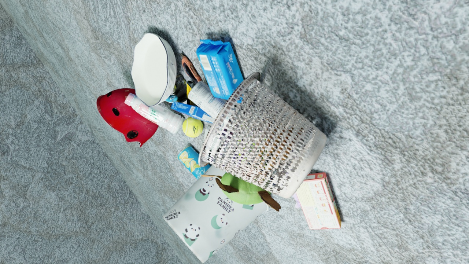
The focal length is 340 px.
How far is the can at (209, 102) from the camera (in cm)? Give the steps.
Endpoints: (192, 87), (220, 110)
Real span ≈ 9.2 cm
Span in the image = √((220 - 192)² + (110 - 87)²) = 36 px
Depth = focal length · real span / span in the image = 340 · 9.2 / 36 = 86.9 cm
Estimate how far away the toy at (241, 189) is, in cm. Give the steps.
Endpoints: (201, 175), (278, 211)
Real span ≈ 20.4 cm
Span in the image = √((278 - 201)² + (211 - 175)²) = 85 px
Depth = focal length · real span / span in the image = 340 · 20.4 / 85 = 81.6 cm
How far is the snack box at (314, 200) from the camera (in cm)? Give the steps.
Endpoints: (308, 174), (325, 229)
Real span ≈ 13.5 cm
Span in the image = √((325 - 308)² + (229 - 174)²) = 58 px
Depth = focal length · real span / span in the image = 340 · 13.5 / 58 = 79.1 cm
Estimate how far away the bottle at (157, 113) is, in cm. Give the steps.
Endpoints: (126, 98), (181, 126)
Real span ≈ 20.9 cm
Span in the image = √((181 - 126)² + (126 - 98)²) = 62 px
Depth = focal length · real span / span in the image = 340 · 20.9 / 62 = 114.6 cm
